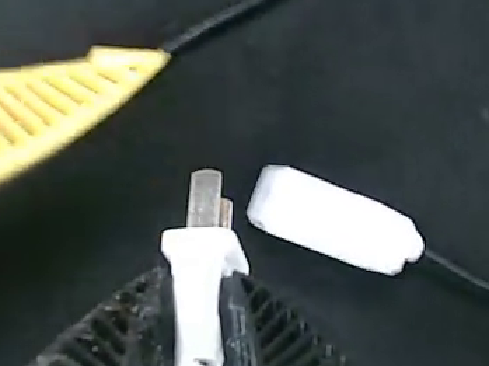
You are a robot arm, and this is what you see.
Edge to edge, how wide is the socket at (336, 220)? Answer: 0.8 inches.
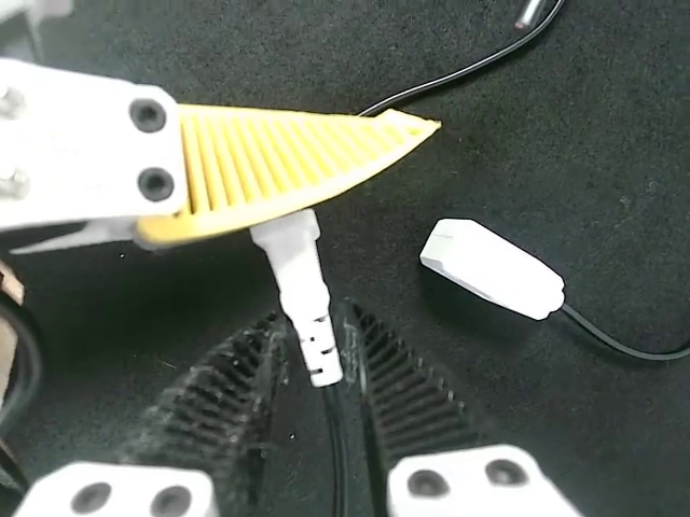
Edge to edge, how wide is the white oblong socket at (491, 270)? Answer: 0.9 inches.
